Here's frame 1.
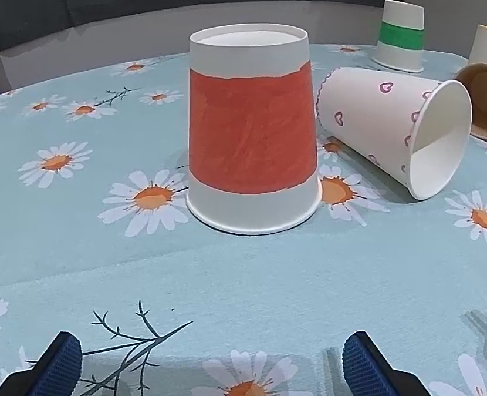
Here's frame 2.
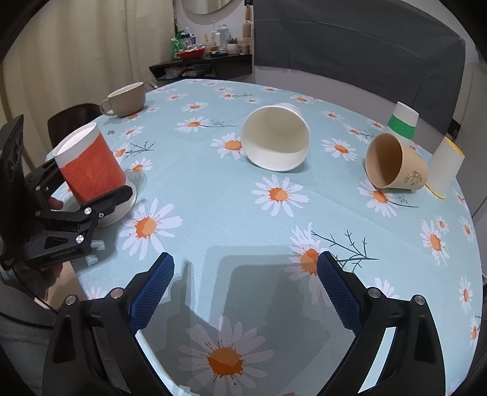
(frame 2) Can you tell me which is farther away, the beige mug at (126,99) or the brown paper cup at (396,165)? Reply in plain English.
For the beige mug at (126,99) versus the brown paper cup at (396,165), the deeper object is the beige mug.
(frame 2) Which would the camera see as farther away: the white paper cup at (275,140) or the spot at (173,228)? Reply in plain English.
Comparing the spot at (173,228) and the white paper cup at (275,140), the more distant object is the white paper cup at (275,140).
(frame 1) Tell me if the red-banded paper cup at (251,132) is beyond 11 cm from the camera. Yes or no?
Yes
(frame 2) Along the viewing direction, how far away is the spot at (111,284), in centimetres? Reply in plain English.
Relative to the camera, the spot at (111,284) sits at a depth of 11.8 cm.
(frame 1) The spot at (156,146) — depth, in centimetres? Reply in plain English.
The estimated depth of the spot at (156,146) from the camera is 25.6 cm.
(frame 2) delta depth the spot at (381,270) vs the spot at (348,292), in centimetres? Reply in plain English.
From the viewpoint, the spot at (381,270) is farther than the spot at (348,292) by approximately 5.6 cm.
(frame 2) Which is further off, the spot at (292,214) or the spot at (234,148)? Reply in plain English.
From the camera's viewpoint, the farther of the spot at (292,214) and the spot at (234,148) is the spot at (234,148).
